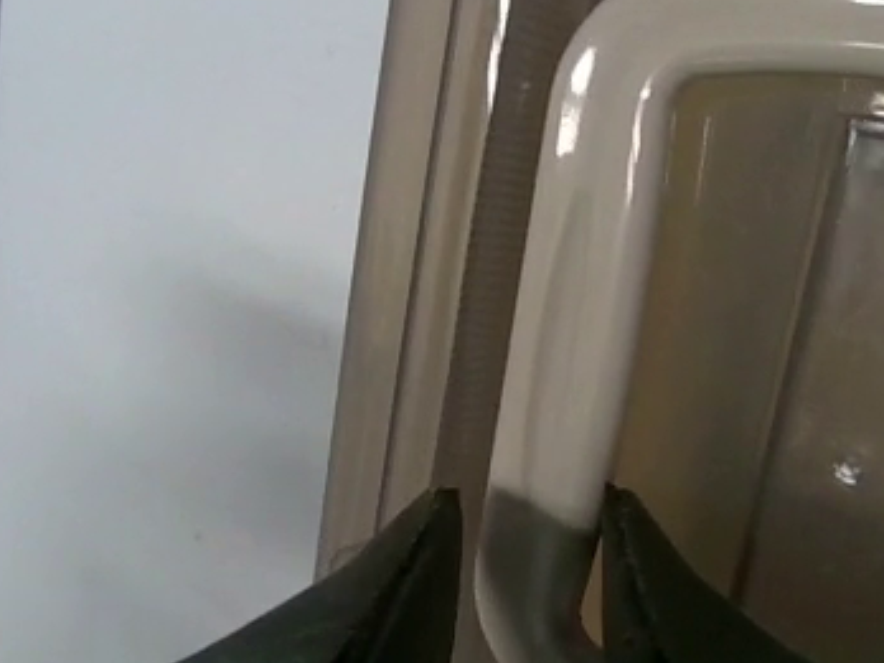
the pale handle located at column 598, row 209 approach depth from the gripper tips: 0.023 m
lateral move to align with the pale handle located at column 598, row 209: right: 0.010 m
